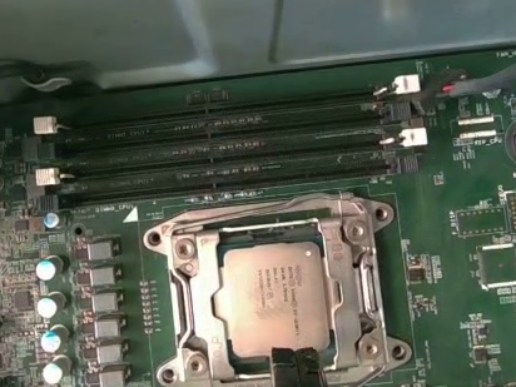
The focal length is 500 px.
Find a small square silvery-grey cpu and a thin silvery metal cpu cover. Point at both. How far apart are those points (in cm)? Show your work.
Small square silvery-grey cpu: at (277, 298), depth ≈ 19.5 cm
Thin silvery metal cpu cover: at (357, 271), depth ≈ 19.7 cm
Offset across the image ≈ 3.3 cm
Depth offset = 19.7 − 19.5 = 0.2 cm
Distance = √(offset across the image² + depth offset²) = √(3.3² + 0.2²) = 3.3 cm
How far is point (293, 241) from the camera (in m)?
0.199
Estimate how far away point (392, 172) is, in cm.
20.2
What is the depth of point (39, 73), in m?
0.186
